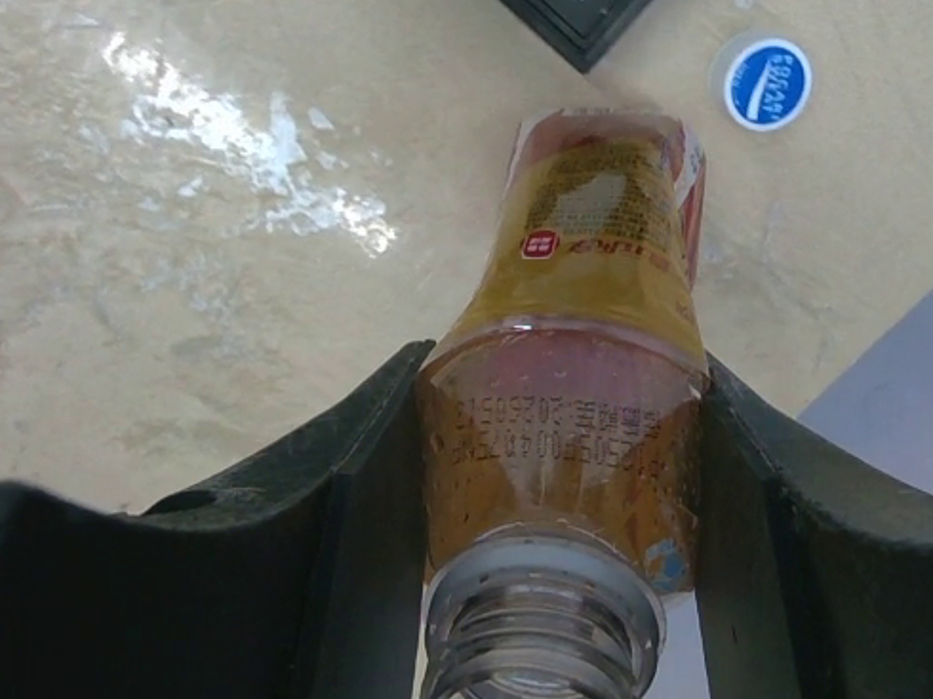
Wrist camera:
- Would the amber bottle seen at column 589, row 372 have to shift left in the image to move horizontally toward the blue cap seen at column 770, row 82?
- no
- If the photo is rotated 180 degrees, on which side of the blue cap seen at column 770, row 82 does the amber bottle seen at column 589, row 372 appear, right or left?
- right
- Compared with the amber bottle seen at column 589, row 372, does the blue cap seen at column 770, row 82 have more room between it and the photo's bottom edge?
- yes
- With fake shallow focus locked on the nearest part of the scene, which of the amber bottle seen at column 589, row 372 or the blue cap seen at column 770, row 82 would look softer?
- the blue cap
